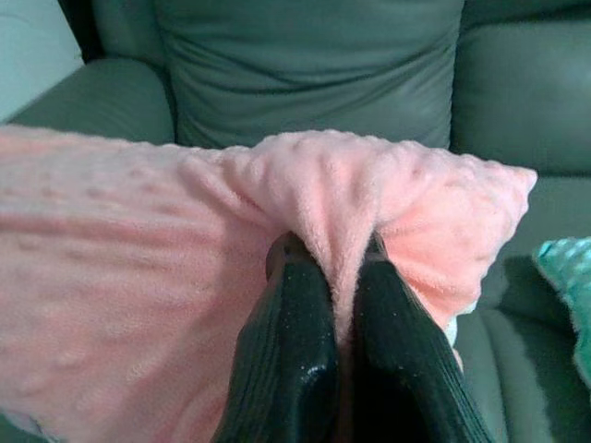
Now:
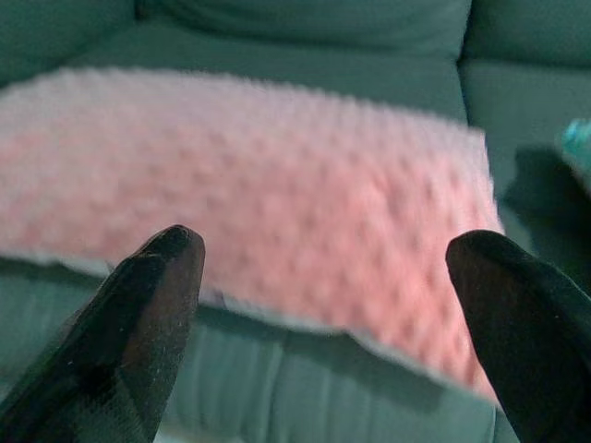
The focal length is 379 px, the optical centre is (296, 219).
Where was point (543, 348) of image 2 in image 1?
on the gripper
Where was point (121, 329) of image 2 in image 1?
on the gripper
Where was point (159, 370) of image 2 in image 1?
on the gripper
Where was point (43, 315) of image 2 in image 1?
out of view
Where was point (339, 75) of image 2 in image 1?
hidden
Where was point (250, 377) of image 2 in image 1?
out of view
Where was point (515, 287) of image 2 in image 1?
on the gripper
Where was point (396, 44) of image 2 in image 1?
hidden
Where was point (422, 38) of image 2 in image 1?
hidden
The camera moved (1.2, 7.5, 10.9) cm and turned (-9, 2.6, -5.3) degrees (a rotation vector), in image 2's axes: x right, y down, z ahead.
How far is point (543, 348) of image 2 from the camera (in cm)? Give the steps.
Same point in image 1: it moves with the camera, so can't triangulate
Depth by eye ≈ 6.7 cm
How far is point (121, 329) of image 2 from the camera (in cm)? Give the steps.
Same point in image 1: it moves with the camera, so can't triangulate
Depth by eye ≈ 6.1 cm
